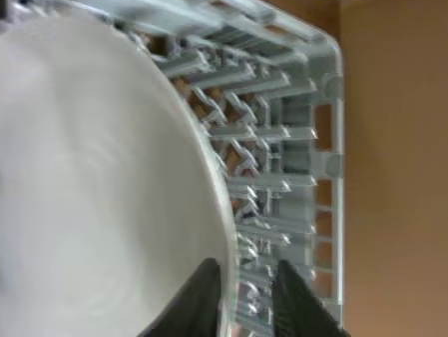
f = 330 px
the rack at (277, 157) approach-axis distance ahead of gripper	31.7 centimetres.
the pale plate at (69, 178) depth estimate	15.9 centimetres.
the pale plate at (69, 178) offset from gripper (L/R)	Left: 8.7 centimetres.
